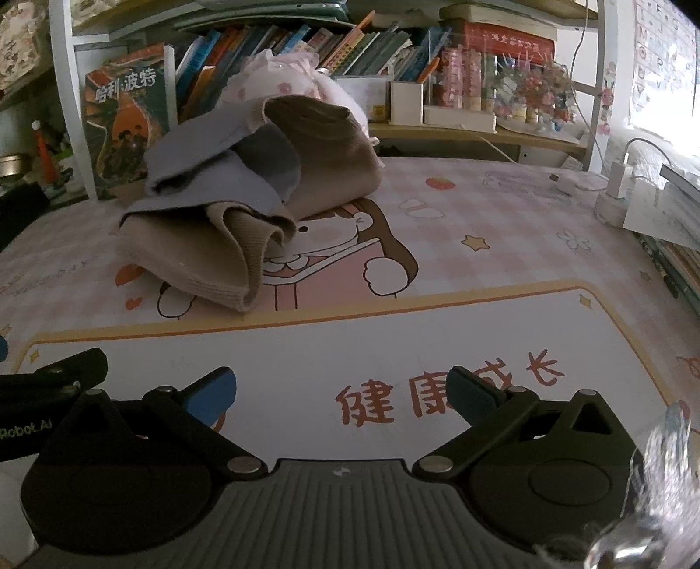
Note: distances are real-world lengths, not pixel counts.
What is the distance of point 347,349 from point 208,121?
29.5cm

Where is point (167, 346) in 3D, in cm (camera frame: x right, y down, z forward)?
(-11.5, 3.6, 19.4)

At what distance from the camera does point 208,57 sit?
40.7 centimetres

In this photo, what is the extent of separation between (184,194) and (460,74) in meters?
0.480

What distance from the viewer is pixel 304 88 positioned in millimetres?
334

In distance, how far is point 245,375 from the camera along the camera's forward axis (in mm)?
177

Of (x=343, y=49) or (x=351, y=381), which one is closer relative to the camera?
(x=351, y=381)

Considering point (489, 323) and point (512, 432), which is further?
point (489, 323)

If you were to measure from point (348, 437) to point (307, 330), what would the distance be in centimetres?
7.6

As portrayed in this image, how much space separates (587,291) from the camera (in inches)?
8.50

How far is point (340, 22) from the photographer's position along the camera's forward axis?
35.5 cm

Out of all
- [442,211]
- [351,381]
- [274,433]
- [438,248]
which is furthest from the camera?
[442,211]

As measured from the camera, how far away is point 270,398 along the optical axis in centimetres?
16.6

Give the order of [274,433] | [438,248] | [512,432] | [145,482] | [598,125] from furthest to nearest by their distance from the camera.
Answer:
[598,125] → [438,248] → [274,433] → [512,432] → [145,482]

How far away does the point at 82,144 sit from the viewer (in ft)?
1.263

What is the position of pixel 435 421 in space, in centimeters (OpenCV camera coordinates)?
(4.8, 6.5, 15.0)

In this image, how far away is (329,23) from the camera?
386 millimetres

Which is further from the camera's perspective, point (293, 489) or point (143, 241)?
point (143, 241)

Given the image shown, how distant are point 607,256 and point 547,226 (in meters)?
0.077

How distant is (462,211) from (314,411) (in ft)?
0.845

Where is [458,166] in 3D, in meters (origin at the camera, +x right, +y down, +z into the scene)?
(0.170, -0.181, 0.426)

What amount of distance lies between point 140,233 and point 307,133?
0.693 feet

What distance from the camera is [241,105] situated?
0.923ft
